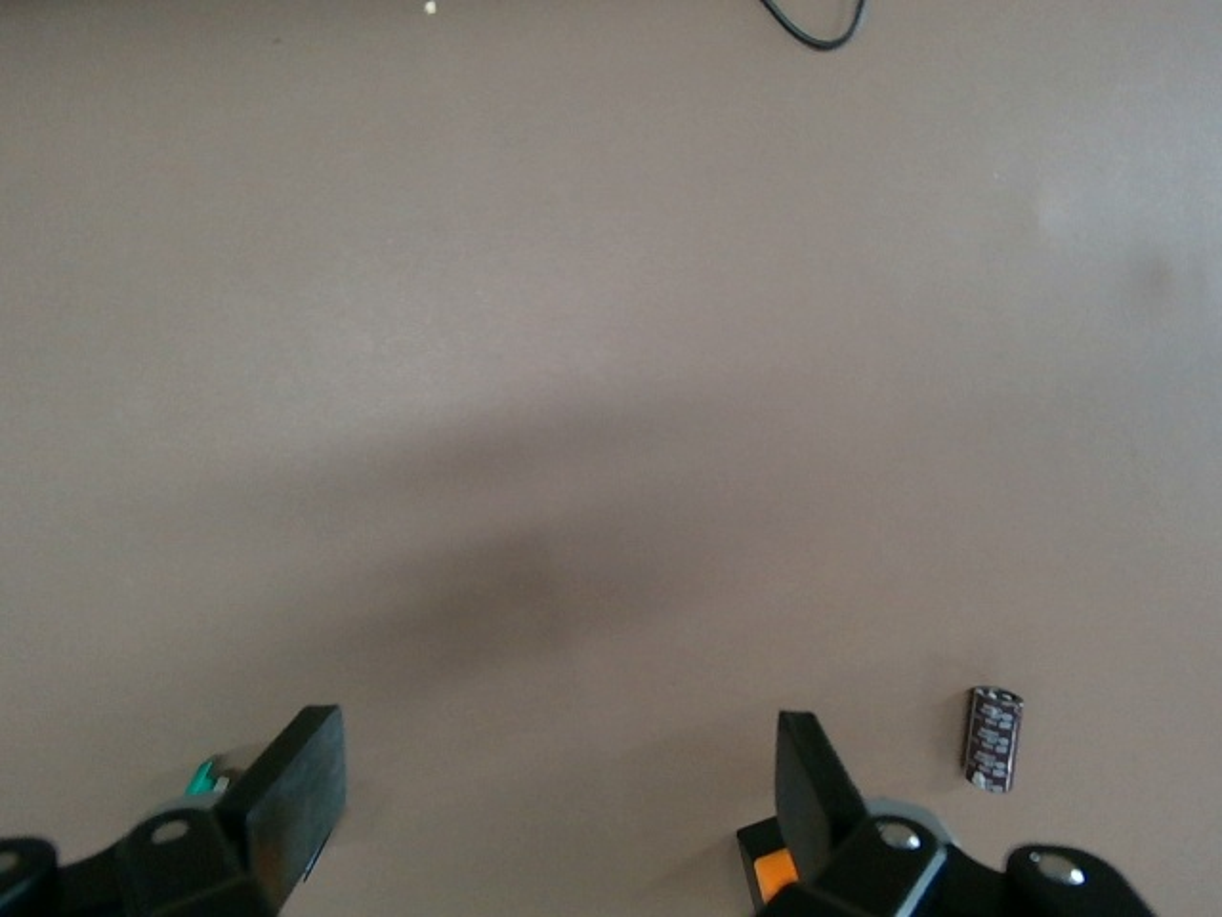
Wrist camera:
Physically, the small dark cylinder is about 6.6 cm in length.
